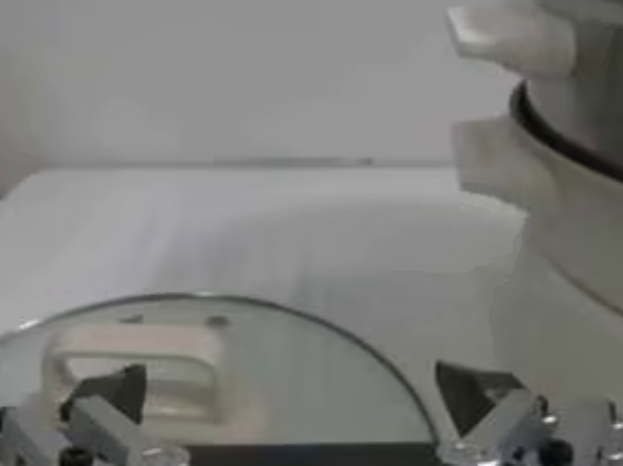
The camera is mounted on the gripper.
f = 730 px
deeper object, the spot at pixel (573, 9) vs the spot at pixel (219, 289): The spot at pixel (219, 289)
measured depth of the spot at pixel (113, 311): 46cm
point-to-point distance the spot at pixel (172, 157)–the spot at pixel (573, 9): 48cm
the spot at pixel (461, 137) depth value: 37cm
the spot at pixel (172, 29) camera range: 65cm
